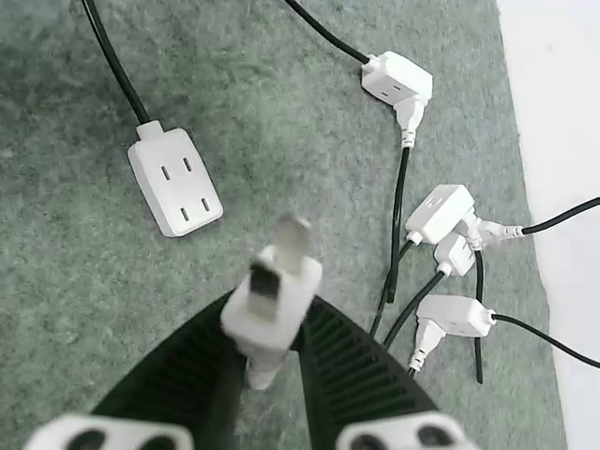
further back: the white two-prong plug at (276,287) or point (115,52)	point (115,52)
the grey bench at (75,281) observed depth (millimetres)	200
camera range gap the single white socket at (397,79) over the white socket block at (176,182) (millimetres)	84
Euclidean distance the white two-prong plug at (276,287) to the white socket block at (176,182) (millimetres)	119
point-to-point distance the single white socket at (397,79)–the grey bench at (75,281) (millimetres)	233
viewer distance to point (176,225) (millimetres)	209
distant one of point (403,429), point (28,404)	point (28,404)
